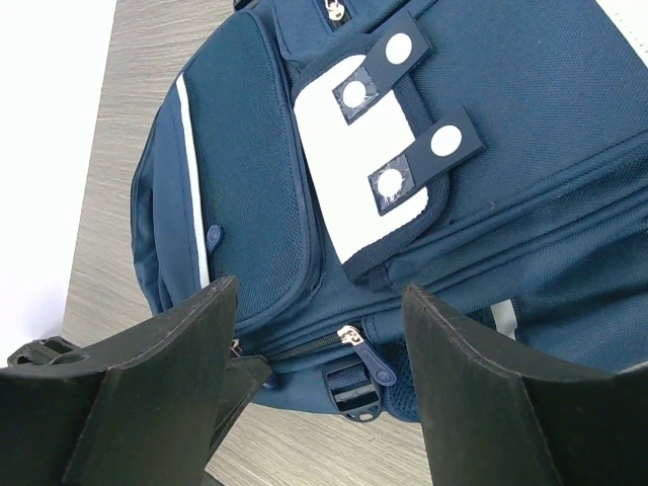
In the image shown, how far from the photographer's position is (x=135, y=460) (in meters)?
0.075

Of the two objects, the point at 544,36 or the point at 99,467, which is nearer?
the point at 99,467

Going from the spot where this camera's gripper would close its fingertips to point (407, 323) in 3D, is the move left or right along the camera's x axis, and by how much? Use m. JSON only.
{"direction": "right", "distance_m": 0.032}

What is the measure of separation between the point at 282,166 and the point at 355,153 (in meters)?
0.049

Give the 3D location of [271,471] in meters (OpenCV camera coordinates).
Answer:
(-0.049, 0.210, 0.361)

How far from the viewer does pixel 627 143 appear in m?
0.138

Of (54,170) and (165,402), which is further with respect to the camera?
(54,170)

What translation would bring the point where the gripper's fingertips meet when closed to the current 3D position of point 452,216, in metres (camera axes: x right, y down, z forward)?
(0.058, -0.030, 0.024)

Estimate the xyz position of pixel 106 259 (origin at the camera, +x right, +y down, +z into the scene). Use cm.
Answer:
(-29.3, 2.3, 52.9)

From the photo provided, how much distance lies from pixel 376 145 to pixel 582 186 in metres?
0.094

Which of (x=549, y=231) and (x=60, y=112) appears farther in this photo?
(x=60, y=112)

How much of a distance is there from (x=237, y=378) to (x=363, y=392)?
0.071m

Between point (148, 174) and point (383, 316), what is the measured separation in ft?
0.931

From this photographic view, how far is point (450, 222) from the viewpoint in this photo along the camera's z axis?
0.174 m

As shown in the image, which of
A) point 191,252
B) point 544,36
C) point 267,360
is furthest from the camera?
point 191,252

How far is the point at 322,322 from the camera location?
22.2 cm

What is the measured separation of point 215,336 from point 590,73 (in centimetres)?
16.3

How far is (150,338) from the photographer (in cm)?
8.9

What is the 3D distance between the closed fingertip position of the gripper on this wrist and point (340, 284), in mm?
67

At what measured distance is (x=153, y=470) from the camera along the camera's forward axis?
0.270ft

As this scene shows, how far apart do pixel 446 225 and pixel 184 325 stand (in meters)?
0.120

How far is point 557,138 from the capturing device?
0.495ft

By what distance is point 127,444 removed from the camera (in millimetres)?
70

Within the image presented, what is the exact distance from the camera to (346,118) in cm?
21.7

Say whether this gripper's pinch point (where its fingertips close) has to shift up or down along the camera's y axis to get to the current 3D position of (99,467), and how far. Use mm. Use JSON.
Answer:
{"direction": "down", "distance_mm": 20}

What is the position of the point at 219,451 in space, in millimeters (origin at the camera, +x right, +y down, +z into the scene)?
(-107, 210, 397)

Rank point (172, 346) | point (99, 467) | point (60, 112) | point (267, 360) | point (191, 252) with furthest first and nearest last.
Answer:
point (60, 112) → point (191, 252) → point (267, 360) → point (172, 346) → point (99, 467)
